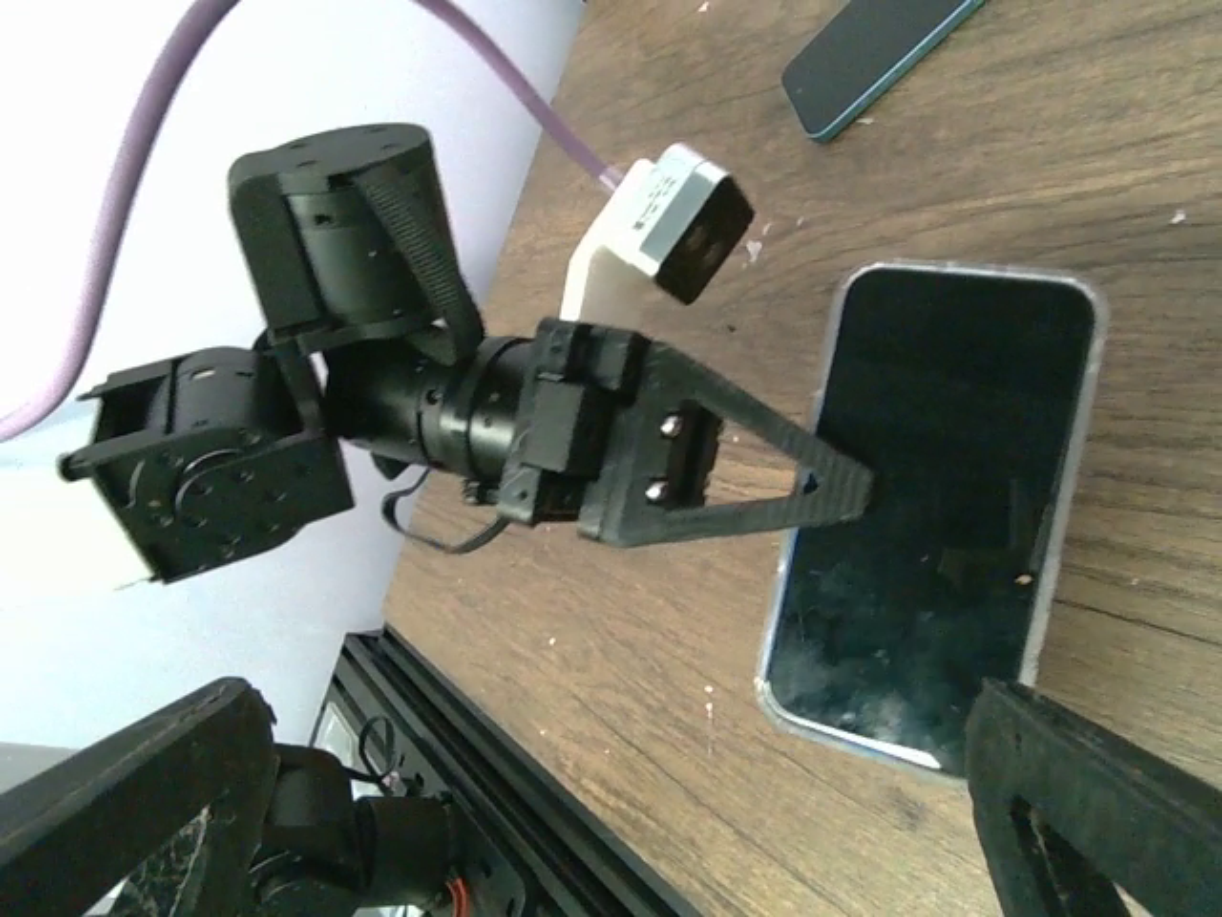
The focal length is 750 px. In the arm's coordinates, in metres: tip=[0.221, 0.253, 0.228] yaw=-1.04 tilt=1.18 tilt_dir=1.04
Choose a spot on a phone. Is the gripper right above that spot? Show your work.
Phone: at (938, 497)
Spot straight below the gripper: (1184, 807)
Gap right in the picture ≈ -0.015 m
Gap up in the picture ≈ 0.081 m
Picture right, in the arm's axes = (cos(yaw), sin(yaw)) = (cos(-1.04), sin(-1.04)) = (0.506, -0.862)
Picture up, in the arm's axes = (-sin(yaw), cos(yaw)) = (0.862, 0.506)
Move = gap right × picture right + gap up × picture up = -0.015 × (0.506, -0.862) + 0.081 × (0.862, 0.506) = (0.062, 0.054) m
New position = tip + move = (0.221, 0.253) + (0.062, 0.054) = (0.283, 0.307) m
Distance to move = √(0.062² + 0.054²) = 0.082 m
Lined up (within 0.02 m)? 0.082 ≥ 0.02, so no
